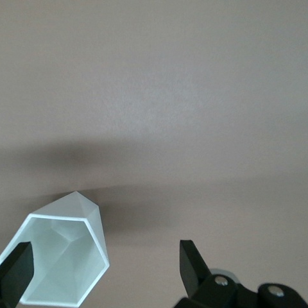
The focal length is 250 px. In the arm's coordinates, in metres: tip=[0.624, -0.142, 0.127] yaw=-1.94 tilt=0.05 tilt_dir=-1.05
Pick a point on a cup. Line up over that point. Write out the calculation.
Cup: pixel (62, 257)
Going straight down, the gripper lands at: (109, 198)
Error right in the image ≈ -0.047 m
Error up in the image ≈ -0.049 m
Image right, in the arm's axes = (cos(yaw), sin(yaw)) = (cos(-1.94), sin(-1.94)) = (-0.361, -0.933)
Image up, in the arm's axes = (-sin(yaw), cos(yaw)) = (0.933, -0.361)
Move = error right × image right + error up × image up = -0.047 × (-0.361, -0.933) + (-0.049) × (0.933, -0.361) = (-0.029, 0.062) m
New position = tip + move = (0.624, -0.142) + (-0.029, 0.062) = (0.595, -0.080) m
Distance to move = √((-0.029)² + 0.062²) = 0.068 m
Lined up before the move (within 0.02 m)? 0.068 ≥ 0.02, so no
